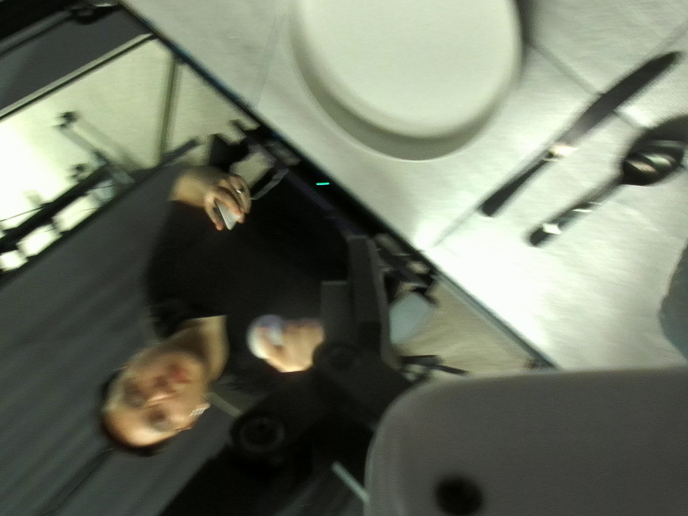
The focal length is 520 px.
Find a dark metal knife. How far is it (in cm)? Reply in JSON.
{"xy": [652, 69], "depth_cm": 38.7}
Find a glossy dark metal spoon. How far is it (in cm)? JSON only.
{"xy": [652, 160], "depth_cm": 42.3}
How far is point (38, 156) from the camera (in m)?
2.929
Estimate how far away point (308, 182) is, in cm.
73.5
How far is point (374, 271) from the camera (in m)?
0.130
